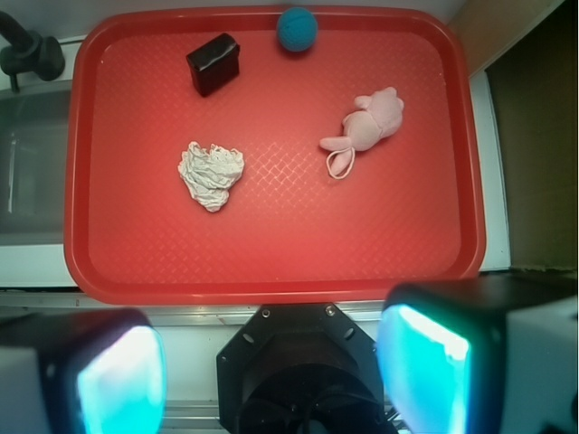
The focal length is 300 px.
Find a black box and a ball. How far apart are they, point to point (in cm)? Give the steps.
Black box: at (213, 62), depth ≈ 26.5 cm
Ball: at (298, 30), depth ≈ 27.9 cm
Difference across the image ≈ 8.8 cm
Depth difference = 27.9 - 26.5 = 1.4 cm
Total distance = √(difference across the image² + depth difference²) = √(8.8² + 1.4²) = 8.9 cm
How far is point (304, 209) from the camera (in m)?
0.297
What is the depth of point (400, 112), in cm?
27.7
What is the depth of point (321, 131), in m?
0.303
